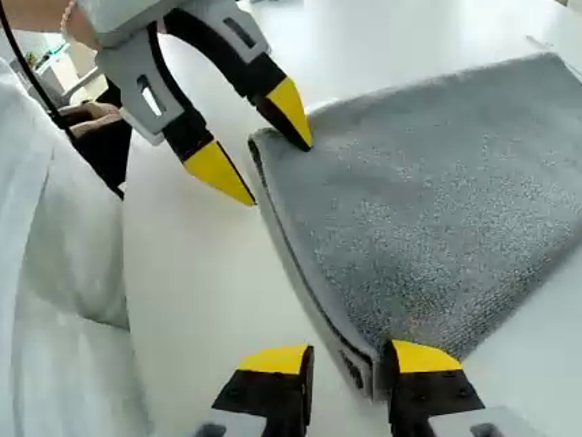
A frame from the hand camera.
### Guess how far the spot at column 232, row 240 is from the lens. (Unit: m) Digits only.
0.175

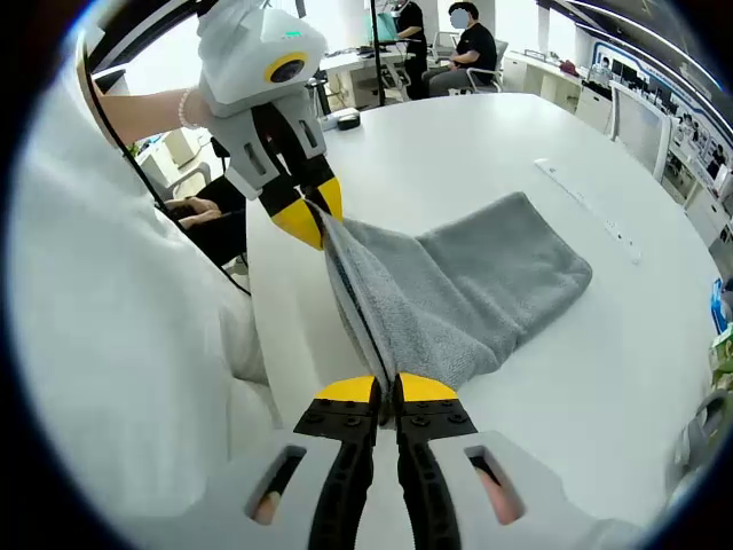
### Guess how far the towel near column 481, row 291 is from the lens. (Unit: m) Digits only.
0.253

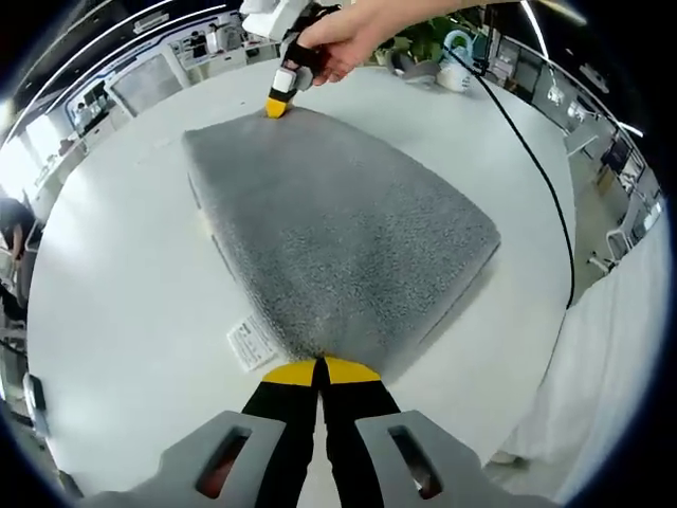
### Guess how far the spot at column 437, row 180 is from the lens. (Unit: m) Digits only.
0.172

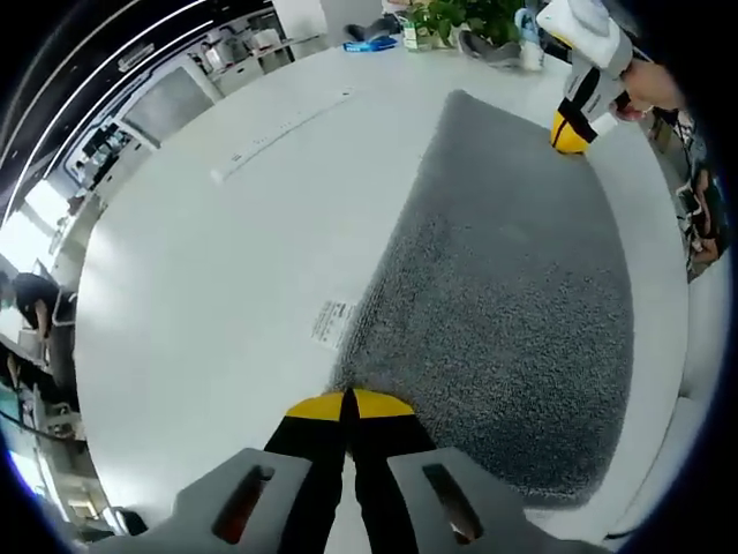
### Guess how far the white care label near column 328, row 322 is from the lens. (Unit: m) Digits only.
0.149

